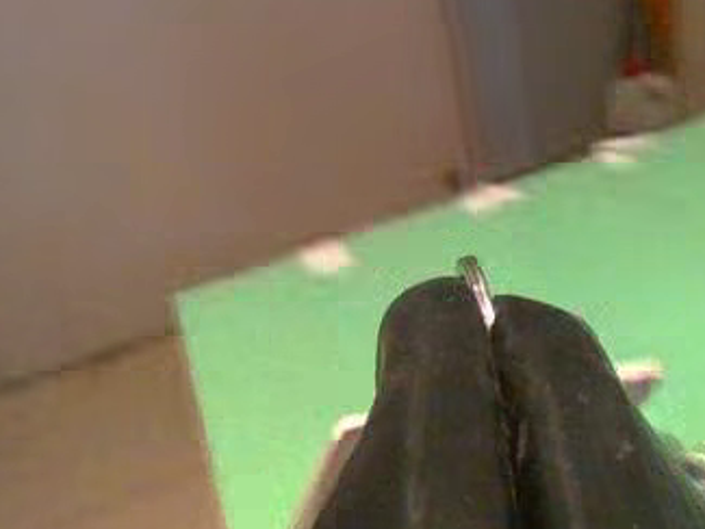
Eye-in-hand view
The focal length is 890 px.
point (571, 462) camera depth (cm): 6.3
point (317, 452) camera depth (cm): 47.7
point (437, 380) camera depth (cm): 7.5
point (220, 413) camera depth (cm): 52.8
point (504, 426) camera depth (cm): 7.2
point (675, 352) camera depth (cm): 47.8
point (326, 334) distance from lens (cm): 57.5
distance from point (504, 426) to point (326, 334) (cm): 50.5
